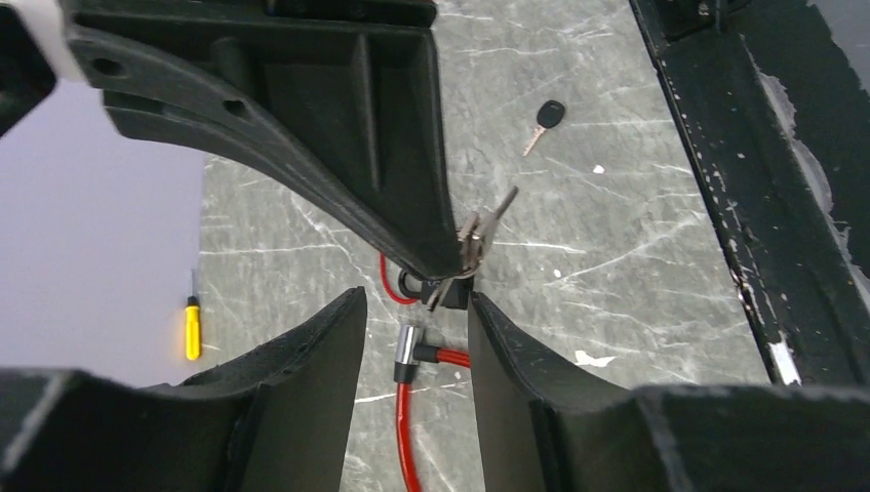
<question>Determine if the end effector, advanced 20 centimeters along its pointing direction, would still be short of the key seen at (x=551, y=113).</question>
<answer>Yes.</answer>
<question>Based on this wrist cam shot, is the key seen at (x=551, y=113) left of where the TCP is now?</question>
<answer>No.</answer>
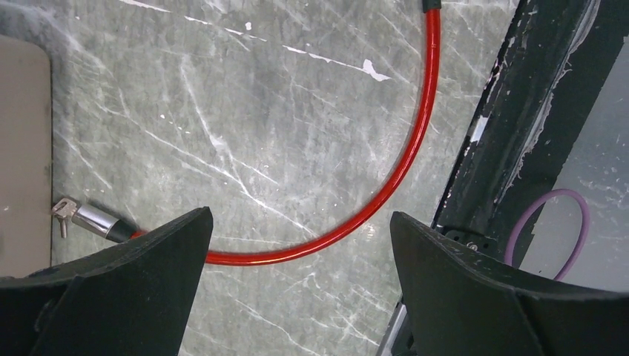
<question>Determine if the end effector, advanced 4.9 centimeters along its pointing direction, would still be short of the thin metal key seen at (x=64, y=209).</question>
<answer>Yes.</answer>
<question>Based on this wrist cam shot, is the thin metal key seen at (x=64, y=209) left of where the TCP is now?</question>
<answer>Yes.</answer>
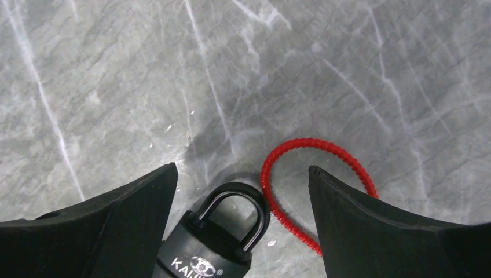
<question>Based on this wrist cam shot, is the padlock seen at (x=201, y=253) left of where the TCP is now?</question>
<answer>Yes.</answer>
